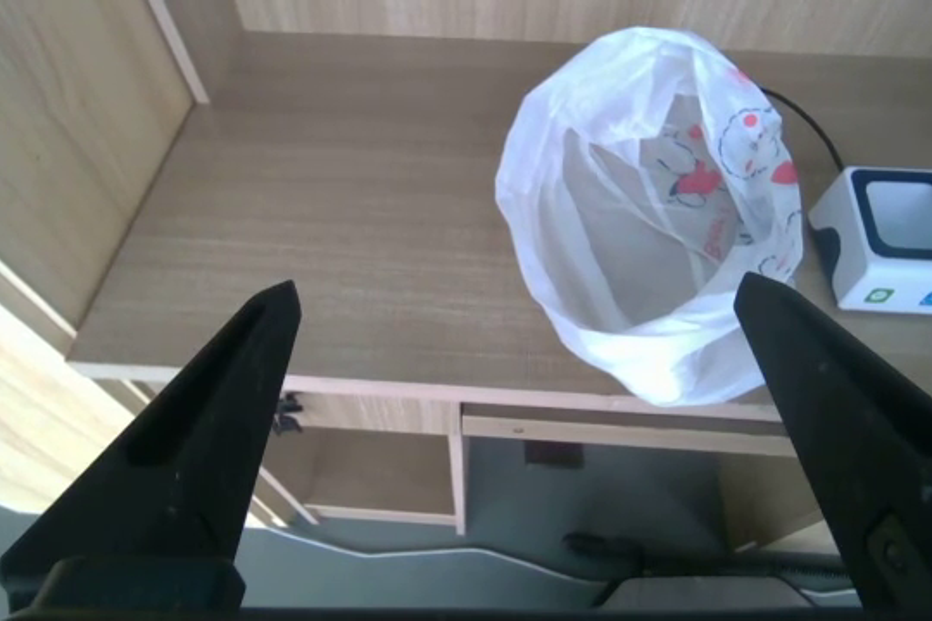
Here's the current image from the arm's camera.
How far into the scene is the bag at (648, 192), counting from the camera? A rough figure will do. 22 in.
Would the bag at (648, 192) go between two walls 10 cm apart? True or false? False.
